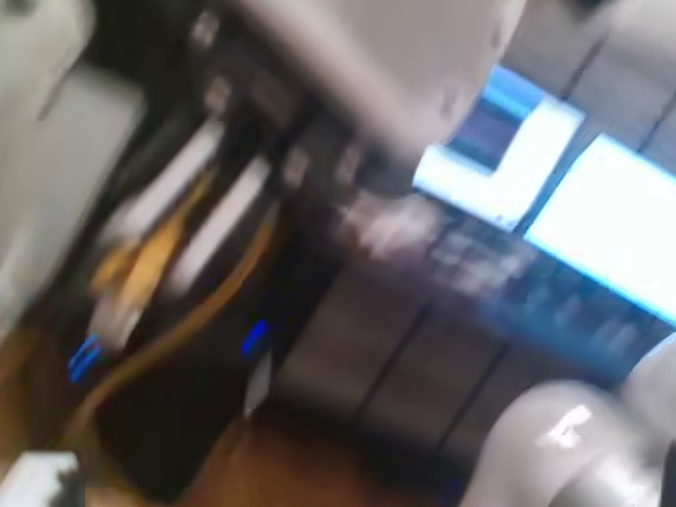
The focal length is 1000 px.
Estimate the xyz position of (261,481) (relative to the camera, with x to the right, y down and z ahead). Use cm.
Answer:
(-17.5, 52.4, 234.9)

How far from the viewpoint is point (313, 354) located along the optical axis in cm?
236.2

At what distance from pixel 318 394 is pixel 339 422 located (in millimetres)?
96

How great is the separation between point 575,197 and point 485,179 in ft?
0.749

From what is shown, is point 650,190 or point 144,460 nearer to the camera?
point 144,460

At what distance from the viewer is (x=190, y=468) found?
186.1cm

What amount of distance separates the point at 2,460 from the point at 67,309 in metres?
0.366

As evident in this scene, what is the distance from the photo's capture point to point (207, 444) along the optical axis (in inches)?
72.70

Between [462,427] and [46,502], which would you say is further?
[462,427]

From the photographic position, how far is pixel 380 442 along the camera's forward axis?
8.215 feet

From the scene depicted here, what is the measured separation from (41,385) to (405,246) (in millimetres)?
795

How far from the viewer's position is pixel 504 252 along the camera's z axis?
2.050m

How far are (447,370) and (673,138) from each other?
0.834 metres

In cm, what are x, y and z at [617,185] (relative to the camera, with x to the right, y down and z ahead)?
(68.4, -16.5, 240.2)

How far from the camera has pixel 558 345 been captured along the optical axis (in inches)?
83.25

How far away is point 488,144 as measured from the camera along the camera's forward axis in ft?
8.151

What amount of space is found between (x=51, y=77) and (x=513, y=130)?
1607mm

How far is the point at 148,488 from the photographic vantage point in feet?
6.120

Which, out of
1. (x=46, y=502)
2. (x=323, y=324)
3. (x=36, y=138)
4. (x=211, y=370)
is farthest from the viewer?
(x=323, y=324)

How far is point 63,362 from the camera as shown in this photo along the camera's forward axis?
2.102 metres

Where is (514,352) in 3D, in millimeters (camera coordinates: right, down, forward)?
(419, 235, 2360)

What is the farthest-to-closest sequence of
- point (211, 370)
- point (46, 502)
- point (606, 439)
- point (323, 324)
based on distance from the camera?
1. point (323, 324)
2. point (211, 370)
3. point (606, 439)
4. point (46, 502)

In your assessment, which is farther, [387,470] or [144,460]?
[387,470]
